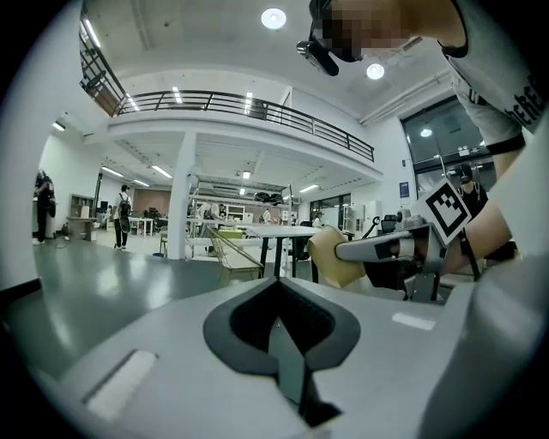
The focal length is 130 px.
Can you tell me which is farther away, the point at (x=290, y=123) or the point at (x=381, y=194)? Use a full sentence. As for the point at (x=290, y=123) and the point at (x=381, y=194), the farther away is the point at (x=381, y=194).
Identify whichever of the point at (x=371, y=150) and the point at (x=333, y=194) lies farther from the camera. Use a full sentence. Of the pair the point at (x=371, y=150) and the point at (x=333, y=194), the one farther out is the point at (x=333, y=194).
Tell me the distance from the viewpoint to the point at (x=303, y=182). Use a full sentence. The range from the camera to the point at (x=303, y=182) is 5.1 meters.
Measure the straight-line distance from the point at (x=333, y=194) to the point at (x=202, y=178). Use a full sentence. The point at (x=333, y=194) and the point at (x=202, y=178) sit about 5.3 meters from each other.
